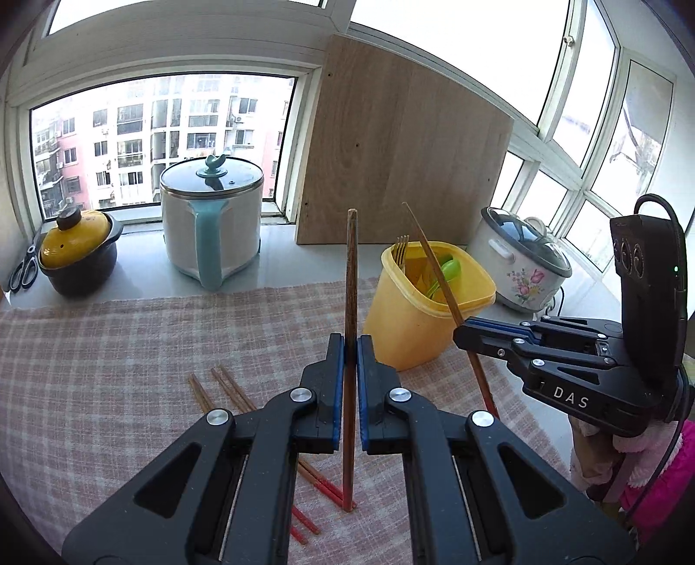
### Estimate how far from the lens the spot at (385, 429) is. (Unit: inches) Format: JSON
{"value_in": 2.7}

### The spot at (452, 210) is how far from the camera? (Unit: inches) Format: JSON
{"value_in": 25.0}

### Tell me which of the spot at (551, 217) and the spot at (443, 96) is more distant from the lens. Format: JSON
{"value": "spot at (551, 217)"}

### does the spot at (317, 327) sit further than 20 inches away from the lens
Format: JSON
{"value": false}

